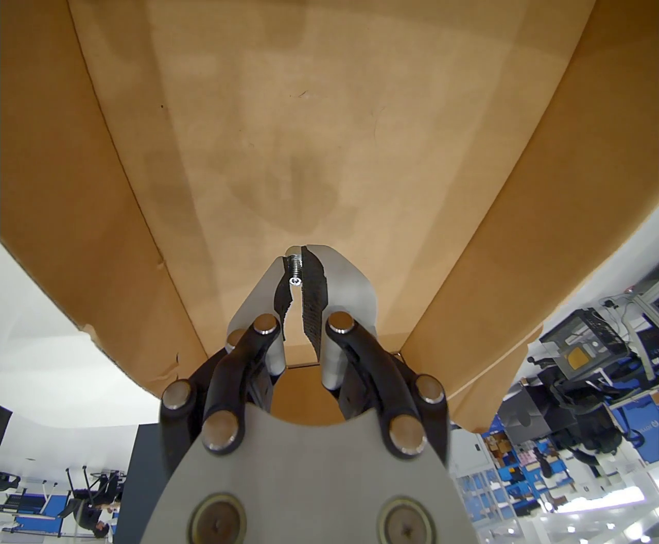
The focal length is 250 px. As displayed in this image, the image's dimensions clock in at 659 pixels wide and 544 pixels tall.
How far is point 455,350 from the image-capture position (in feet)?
0.67

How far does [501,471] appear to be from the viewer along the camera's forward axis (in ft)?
12.61

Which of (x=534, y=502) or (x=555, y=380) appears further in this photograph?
(x=534, y=502)

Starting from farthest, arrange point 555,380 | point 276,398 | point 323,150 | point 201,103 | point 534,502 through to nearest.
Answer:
point 534,502 > point 555,380 > point 276,398 > point 323,150 > point 201,103

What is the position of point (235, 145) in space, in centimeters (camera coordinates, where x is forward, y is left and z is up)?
(10.7, 3.6, 5.0)

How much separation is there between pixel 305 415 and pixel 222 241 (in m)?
0.18

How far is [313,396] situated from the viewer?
243 millimetres

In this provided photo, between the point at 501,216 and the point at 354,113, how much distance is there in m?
0.11

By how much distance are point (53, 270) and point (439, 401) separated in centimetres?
11.7

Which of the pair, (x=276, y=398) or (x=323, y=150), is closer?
(x=323, y=150)

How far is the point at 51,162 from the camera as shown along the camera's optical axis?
0.07 metres

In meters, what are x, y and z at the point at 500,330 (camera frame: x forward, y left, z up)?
(0.162, -0.123, -0.047)

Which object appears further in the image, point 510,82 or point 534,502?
point 534,502

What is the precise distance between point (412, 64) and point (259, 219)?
3.85 inches

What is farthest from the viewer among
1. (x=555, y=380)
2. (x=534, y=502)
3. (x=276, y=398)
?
(x=534, y=502)

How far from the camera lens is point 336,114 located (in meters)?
0.11

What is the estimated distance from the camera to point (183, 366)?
16.4 cm

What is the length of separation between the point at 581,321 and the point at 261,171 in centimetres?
294.5

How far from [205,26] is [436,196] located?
5.15 inches

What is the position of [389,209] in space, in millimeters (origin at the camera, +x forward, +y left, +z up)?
(144, -41, 30)

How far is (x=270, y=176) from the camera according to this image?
0.12 meters

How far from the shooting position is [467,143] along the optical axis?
0.406 ft

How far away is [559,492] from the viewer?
3.11 m
